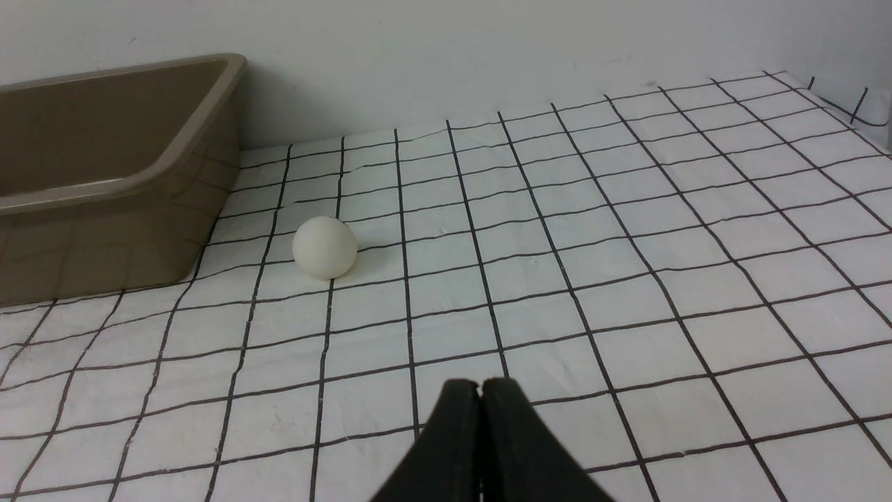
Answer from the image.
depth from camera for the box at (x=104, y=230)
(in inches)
It's about 15.3 inches away.
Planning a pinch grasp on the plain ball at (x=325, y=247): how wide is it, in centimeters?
I'd estimate 4.2 centimeters.
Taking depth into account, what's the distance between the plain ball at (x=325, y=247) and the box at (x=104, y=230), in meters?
Somewhere around 0.133 meters.
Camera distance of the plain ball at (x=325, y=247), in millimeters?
Maybe 396 millimeters.
